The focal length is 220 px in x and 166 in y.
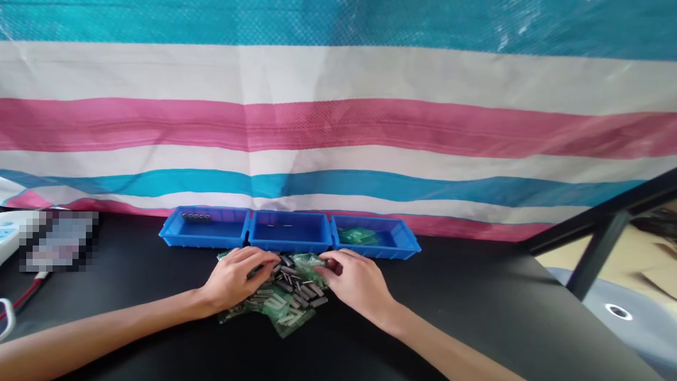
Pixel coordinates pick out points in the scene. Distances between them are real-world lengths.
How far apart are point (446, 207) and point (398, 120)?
273 millimetres

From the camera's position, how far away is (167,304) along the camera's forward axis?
22.2cm

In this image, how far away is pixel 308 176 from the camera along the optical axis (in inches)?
14.37

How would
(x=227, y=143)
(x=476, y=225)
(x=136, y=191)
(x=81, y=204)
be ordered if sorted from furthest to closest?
(x=476, y=225) → (x=81, y=204) → (x=136, y=191) → (x=227, y=143)

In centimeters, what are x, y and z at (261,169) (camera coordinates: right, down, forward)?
(-11.0, -4.2, 30.8)

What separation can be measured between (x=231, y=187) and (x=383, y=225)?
322 millimetres

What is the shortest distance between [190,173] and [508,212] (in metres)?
0.575

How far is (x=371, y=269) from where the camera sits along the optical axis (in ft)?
1.006

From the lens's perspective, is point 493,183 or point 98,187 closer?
point 98,187

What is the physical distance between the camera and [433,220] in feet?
1.769

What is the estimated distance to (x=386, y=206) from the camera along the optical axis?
0.484m

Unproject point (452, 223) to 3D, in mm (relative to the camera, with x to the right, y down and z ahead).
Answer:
(227, 93, 542)

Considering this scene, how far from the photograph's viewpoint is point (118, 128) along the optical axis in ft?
0.661

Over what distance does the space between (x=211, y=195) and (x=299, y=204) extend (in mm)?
168

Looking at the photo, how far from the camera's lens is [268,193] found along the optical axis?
0.365 meters

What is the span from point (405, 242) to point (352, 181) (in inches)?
7.52

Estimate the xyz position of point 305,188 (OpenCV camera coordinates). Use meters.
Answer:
(-0.059, -0.005, 0.392)

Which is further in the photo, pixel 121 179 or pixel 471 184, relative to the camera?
pixel 471 184

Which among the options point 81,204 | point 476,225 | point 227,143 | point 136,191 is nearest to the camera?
point 227,143

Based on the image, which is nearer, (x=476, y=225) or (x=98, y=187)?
(x=98, y=187)

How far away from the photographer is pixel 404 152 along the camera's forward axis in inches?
14.11

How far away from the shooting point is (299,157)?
12.31 inches

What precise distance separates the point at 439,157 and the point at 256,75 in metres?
0.279
